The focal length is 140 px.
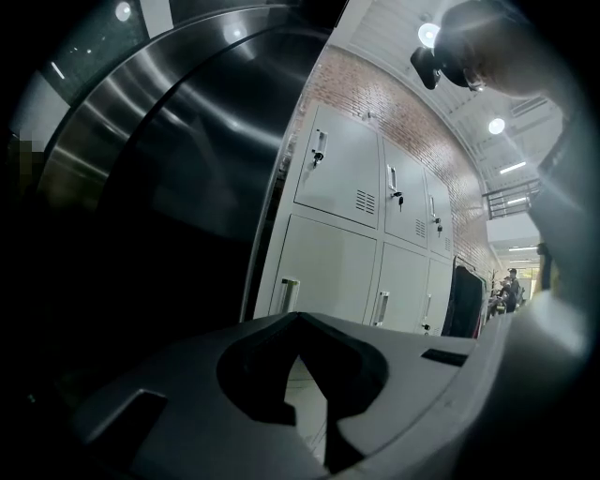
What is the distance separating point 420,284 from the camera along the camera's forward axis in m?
0.42

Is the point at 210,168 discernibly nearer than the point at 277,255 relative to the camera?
Yes

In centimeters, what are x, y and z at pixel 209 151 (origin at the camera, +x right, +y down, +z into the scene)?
(-9.5, -9.4, 12.1)

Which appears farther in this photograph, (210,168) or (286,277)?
(286,277)

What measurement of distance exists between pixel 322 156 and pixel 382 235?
0.28 meters

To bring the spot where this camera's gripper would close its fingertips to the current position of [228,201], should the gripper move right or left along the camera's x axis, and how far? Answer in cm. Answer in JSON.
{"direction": "left", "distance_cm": 7.5}

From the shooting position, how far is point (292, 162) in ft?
1.12

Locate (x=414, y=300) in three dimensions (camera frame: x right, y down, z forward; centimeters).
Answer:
(41.6, 21.8, 40.6)

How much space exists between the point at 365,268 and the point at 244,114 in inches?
16.06

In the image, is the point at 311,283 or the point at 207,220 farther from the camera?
the point at 311,283

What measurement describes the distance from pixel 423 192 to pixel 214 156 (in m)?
0.73

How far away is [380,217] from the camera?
39.5 cm

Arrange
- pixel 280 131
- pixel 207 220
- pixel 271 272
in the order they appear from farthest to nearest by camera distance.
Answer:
pixel 271 272
pixel 280 131
pixel 207 220

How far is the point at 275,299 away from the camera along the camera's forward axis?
0.967 feet

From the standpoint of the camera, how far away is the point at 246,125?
5.30 inches

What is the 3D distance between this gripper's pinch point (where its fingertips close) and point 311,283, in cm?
21.6

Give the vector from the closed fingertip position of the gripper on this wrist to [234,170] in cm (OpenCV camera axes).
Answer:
(-7.3, -12.4, 1.7)

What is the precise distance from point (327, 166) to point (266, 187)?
302mm

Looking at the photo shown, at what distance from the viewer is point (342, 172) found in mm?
378

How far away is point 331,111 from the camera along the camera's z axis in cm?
40.7

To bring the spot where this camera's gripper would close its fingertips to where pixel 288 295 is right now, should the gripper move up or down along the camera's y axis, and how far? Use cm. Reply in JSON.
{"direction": "down", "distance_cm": 7.1}

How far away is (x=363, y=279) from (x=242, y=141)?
39.1 cm

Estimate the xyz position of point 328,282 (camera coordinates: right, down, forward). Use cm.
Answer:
(7.0, 10.3, 33.1)

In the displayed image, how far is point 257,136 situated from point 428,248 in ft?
2.19

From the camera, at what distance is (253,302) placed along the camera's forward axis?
28.5 centimetres

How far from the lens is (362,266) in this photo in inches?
14.15

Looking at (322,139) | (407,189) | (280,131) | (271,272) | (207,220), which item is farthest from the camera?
(407,189)
